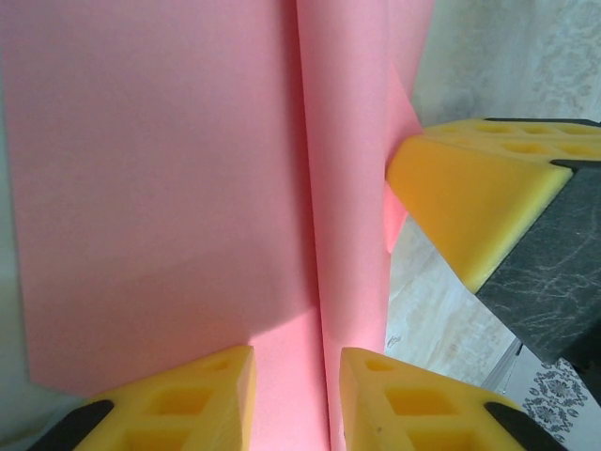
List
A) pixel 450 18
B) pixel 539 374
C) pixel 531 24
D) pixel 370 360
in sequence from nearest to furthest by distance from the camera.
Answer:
pixel 370 360 < pixel 450 18 < pixel 531 24 < pixel 539 374

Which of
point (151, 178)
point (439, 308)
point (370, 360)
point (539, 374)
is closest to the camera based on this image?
point (151, 178)

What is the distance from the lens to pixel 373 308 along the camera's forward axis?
96 millimetres

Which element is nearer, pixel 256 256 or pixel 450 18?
pixel 256 256

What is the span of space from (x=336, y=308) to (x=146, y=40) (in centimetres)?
7.1

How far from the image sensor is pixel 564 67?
0.218 m

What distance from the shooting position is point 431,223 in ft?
0.304

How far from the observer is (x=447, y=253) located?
0.089m

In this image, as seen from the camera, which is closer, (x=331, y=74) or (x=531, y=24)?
(x=331, y=74)

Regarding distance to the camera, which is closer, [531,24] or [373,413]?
[373,413]

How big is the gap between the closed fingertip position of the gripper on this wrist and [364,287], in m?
0.026

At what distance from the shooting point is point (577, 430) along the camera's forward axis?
579 millimetres

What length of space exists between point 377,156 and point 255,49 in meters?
0.035

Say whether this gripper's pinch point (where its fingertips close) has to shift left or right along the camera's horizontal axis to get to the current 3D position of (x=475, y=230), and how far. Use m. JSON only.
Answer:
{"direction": "right", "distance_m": 0.040}

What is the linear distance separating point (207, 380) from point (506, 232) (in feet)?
0.225

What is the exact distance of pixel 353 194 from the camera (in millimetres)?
81

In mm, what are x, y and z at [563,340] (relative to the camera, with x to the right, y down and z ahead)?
(63, 26, 86)

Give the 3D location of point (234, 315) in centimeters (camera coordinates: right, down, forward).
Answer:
(-1.3, 1.9, 8.3)

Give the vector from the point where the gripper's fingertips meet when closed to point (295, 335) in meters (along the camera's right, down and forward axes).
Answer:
(-0.001, -0.005, 0.007)

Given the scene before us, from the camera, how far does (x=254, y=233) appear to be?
79 mm

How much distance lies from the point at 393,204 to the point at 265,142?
60 millimetres

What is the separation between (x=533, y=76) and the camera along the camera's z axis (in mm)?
182

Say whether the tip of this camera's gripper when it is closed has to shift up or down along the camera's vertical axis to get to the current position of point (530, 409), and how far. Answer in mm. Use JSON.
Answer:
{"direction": "down", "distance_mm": 274}

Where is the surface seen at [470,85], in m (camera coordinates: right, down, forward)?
(0.064, -0.052, 0.133)

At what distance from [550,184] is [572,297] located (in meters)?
0.028

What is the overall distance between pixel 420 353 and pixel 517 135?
14.1 centimetres

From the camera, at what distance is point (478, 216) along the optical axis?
0.082 meters
